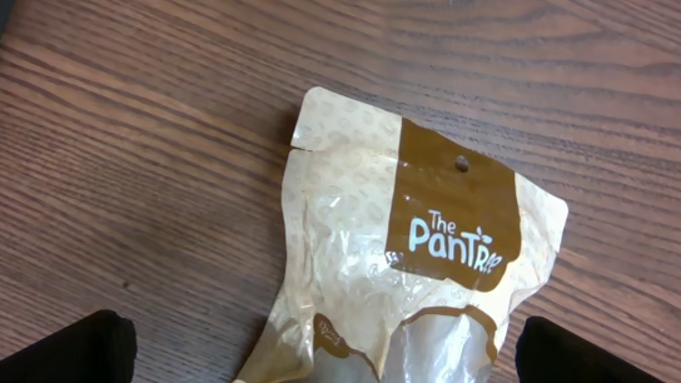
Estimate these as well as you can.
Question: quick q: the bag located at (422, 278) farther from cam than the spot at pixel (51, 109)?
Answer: Nope.

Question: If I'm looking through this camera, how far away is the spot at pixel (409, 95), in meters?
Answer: 0.215

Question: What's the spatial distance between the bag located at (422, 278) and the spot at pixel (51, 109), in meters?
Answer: 0.198

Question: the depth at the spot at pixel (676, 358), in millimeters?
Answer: 225

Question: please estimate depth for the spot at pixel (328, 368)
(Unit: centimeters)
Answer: 18.4

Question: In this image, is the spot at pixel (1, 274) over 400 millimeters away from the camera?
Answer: Nope.

